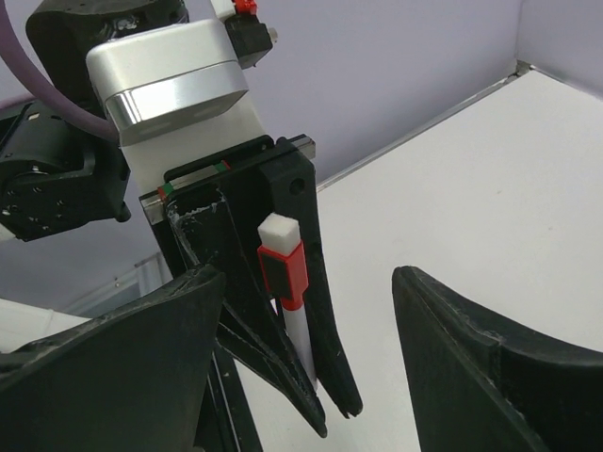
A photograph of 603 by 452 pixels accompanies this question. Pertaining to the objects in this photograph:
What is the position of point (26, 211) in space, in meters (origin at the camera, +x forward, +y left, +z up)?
(0.236, 0.158, 0.008)

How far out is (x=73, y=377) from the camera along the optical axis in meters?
0.058

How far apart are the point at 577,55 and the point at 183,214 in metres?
0.764

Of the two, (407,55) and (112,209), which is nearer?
(112,209)

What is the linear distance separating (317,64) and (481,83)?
37.4cm

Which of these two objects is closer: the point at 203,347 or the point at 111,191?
the point at 203,347

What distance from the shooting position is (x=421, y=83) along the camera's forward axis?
29.35 inches

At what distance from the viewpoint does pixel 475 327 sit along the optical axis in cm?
8.6

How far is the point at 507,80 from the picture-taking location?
756mm

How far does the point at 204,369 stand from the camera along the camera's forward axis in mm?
128

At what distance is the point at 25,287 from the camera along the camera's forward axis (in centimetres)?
70.1

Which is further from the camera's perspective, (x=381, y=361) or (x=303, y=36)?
(x=303, y=36)

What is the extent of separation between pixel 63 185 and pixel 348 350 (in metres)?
0.394

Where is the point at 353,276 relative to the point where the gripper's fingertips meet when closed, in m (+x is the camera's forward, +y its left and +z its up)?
(0.436, -0.074, -0.055)

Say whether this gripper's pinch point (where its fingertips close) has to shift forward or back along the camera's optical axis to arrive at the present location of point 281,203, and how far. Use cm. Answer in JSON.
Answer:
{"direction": "forward", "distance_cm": 2.1}

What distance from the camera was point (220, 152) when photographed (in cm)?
17.3

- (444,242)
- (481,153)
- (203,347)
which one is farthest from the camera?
(481,153)

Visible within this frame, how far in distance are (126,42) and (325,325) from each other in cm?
13.4

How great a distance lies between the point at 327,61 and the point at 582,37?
1.350 ft

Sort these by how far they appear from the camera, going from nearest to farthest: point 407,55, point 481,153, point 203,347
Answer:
point 203,347 → point 481,153 → point 407,55

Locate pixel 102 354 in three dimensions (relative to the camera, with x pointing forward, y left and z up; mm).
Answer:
(69, 33, -22)

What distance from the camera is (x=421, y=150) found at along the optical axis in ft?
2.295

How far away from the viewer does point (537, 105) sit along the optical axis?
67.6cm

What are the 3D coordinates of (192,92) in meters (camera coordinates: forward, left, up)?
(0.126, 0.034, 0.041)

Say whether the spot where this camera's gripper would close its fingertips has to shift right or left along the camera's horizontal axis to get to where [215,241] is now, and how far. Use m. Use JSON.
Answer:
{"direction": "left", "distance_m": 0.036}

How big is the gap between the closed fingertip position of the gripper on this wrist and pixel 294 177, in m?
0.043

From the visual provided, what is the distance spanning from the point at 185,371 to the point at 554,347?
0.087 m
